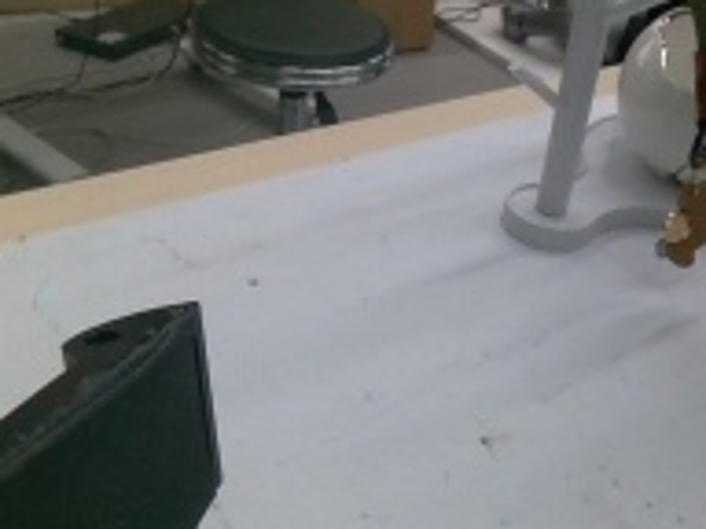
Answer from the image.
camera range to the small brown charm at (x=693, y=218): 0.373 metres
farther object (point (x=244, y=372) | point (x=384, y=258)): point (x=384, y=258)
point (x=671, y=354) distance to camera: 0.394 metres
